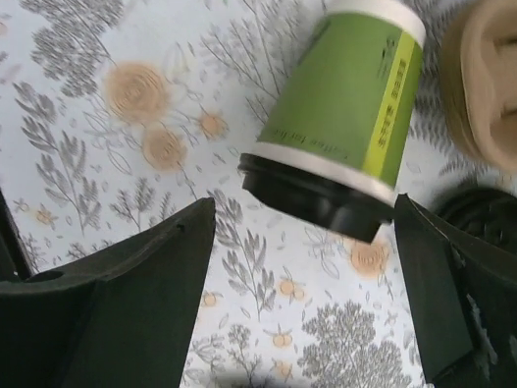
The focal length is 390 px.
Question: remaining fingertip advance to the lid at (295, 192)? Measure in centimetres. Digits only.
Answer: 1.9

